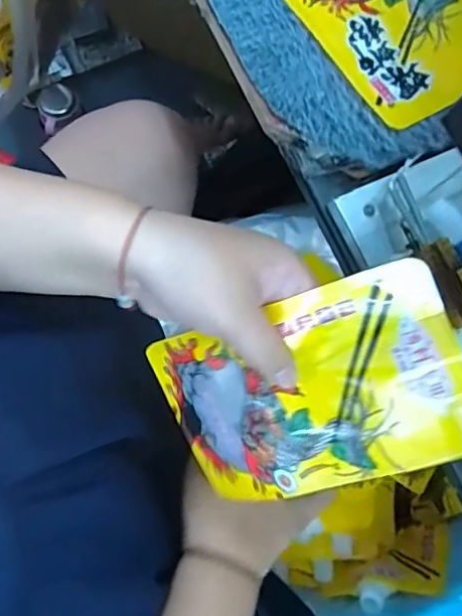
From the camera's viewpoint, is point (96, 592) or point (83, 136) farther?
point (83, 136)

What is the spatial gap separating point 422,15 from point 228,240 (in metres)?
0.254

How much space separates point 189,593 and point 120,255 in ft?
0.817

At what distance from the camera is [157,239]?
0.300 m

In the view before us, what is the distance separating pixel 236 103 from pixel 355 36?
602mm

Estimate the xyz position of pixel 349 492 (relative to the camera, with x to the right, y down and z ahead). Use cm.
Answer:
(10.5, 16.9, 55.9)

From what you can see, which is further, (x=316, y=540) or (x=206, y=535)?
(x=316, y=540)

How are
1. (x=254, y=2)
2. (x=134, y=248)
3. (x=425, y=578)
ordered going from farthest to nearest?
(x=425, y=578) > (x=254, y=2) > (x=134, y=248)

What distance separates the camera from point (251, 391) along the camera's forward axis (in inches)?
13.86

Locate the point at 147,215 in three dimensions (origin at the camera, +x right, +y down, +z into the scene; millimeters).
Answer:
(-48, -52, 309)

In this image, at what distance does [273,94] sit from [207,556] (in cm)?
34.0

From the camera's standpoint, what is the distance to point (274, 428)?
35.2cm

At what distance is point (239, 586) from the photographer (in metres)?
0.421

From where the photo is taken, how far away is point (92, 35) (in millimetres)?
1077

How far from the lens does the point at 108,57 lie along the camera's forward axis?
42.62 inches

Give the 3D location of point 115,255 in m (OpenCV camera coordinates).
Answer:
(-0.067, -0.031, 0.312)

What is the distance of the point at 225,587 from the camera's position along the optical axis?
416 mm

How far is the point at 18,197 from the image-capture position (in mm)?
316

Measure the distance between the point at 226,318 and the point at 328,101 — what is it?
0.657 ft

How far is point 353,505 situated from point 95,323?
31.2cm

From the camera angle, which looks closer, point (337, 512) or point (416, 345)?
point (416, 345)

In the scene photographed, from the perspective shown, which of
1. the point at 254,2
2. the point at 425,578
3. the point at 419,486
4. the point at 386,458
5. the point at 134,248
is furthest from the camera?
the point at 419,486

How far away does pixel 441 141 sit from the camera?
41.3 cm
